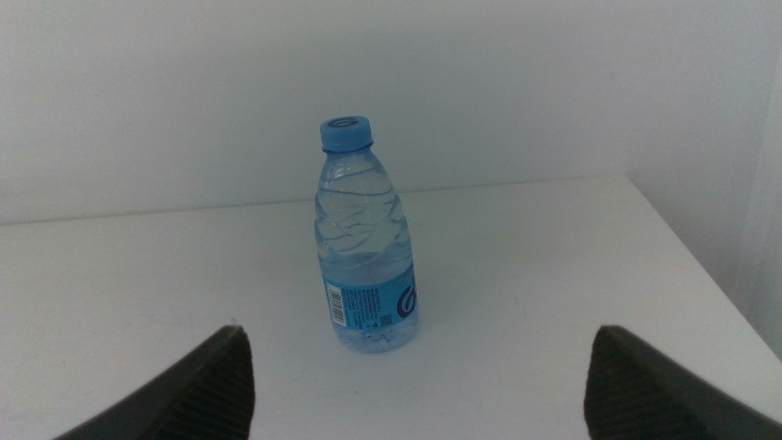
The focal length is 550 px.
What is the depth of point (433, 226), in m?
0.566
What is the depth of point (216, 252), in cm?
56.5
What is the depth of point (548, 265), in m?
0.473
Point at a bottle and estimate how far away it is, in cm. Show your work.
Pixel: (362, 236)
Edge pixels: (348, 118), (377, 351)
Size in pixels = √((377 - 348)² + (351 - 118)²) = 235 px
Physical size ≈ 15.9 cm
Depth = focal length × physical size / size in pixels = 550 × 15.9 / 235 = 37.2 cm
